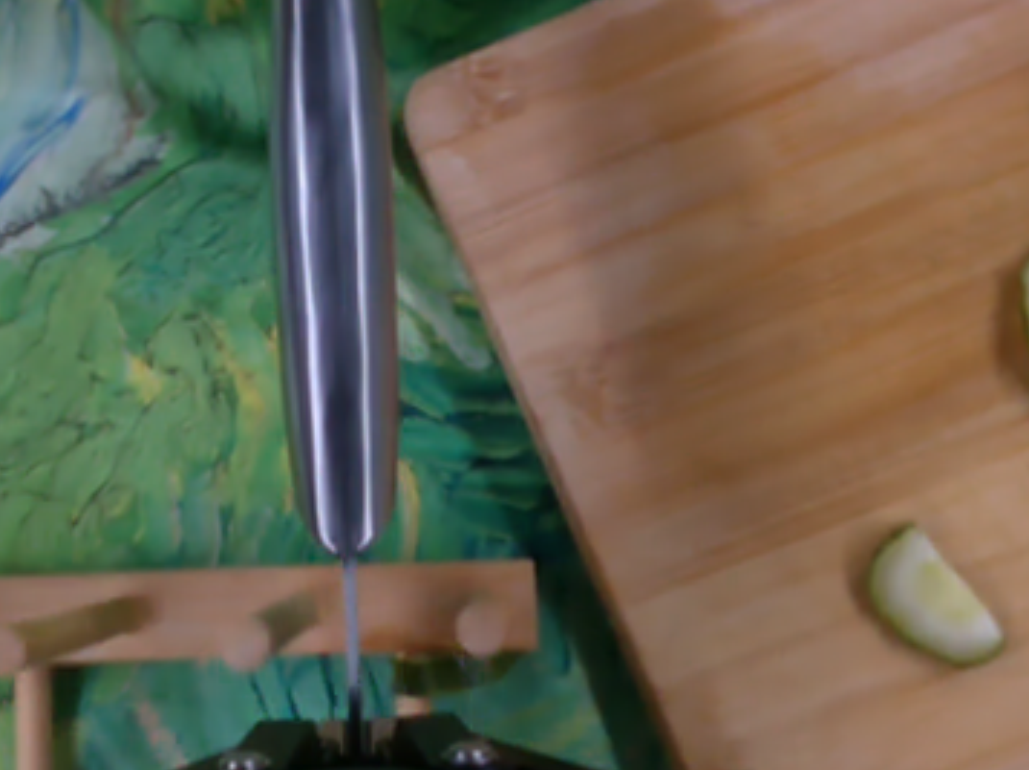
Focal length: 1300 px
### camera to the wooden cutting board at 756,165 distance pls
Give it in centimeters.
31.8 centimeters

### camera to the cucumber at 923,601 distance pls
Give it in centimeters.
30.3 centimeters

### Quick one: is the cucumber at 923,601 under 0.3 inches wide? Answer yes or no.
No

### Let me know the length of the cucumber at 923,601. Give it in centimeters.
3.3 centimeters

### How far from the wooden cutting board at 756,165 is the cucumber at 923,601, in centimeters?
11.0 centimeters

